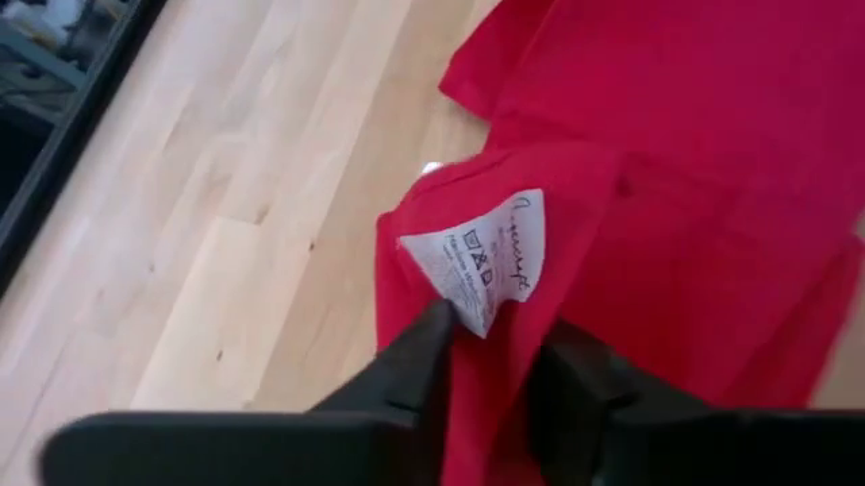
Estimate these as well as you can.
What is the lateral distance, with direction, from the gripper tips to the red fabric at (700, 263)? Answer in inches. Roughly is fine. 4 in right.
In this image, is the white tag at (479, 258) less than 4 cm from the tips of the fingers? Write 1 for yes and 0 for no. 1
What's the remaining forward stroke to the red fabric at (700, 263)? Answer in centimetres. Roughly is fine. Around 6 cm.
